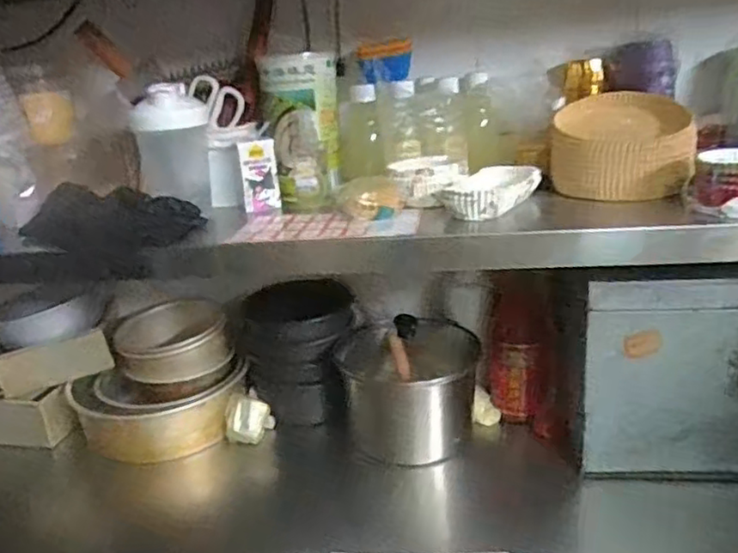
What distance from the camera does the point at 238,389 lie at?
0.931 metres

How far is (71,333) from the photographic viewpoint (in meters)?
0.912

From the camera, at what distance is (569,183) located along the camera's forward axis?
74.4 centimetres

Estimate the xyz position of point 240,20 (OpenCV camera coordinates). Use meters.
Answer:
(-0.176, -0.352, 0.879)

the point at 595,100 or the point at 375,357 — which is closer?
the point at 595,100

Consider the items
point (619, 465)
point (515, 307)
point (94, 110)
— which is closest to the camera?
point (619, 465)

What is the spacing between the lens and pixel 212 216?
0.828 meters

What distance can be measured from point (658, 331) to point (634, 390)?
73 mm

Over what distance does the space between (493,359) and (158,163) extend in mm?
511

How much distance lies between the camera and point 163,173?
0.808 metres

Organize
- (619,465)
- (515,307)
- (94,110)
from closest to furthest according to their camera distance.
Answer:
1. (619,465)
2. (515,307)
3. (94,110)

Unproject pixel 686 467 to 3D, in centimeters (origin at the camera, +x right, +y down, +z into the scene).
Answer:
(35.9, 21.7, 75.2)

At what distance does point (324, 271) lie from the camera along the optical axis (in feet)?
3.067

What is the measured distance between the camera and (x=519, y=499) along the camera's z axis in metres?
0.878

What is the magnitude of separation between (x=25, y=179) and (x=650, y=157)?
0.754 meters

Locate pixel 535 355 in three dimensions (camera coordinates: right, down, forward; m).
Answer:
(0.217, 0.104, 0.859)

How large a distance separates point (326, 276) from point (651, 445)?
46.7cm

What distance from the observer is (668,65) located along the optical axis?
795mm

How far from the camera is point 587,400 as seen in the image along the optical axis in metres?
0.748

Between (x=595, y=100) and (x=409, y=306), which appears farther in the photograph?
(x=409, y=306)

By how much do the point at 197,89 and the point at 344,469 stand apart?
53.5 cm

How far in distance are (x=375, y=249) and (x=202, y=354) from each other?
0.302 meters

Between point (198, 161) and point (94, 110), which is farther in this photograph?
point (94, 110)
